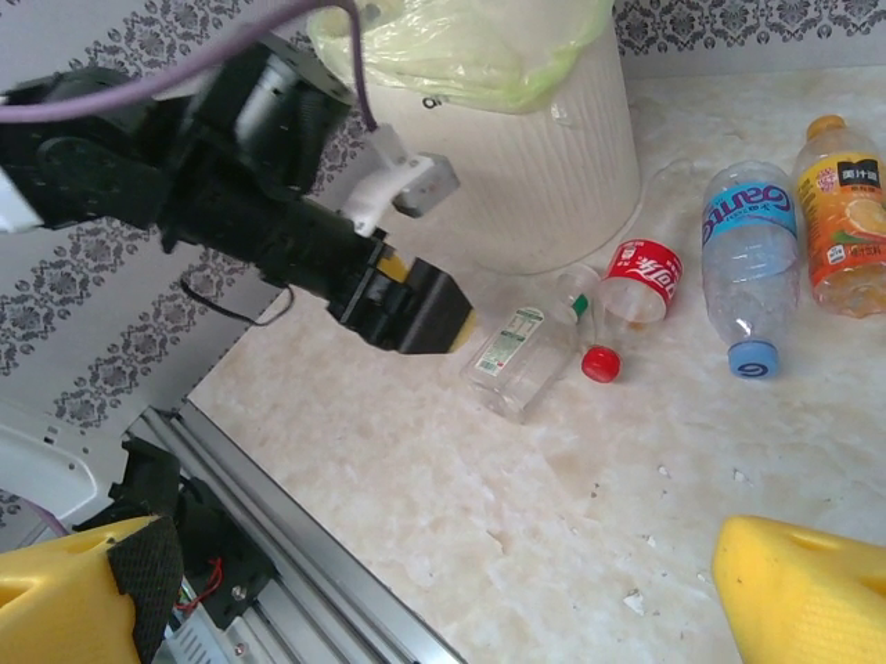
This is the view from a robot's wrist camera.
> Which direction would be a mistaken instruction for sliding from the red cap at (601, 365) over to the orange-label bottle at (841, 190) in this image, left or right?
left
> If the wrist camera were rolled a half turn about its viewing axis before the shot, which side of the orange-label bottle at (841, 190) would the red cap at (601, 365) appear on, left or right?
right
> Measuring distance in pixels from the image's bottom edge, which of the orange-label bottle at (841, 190) or the red cap at (601, 365) is closer?
the red cap
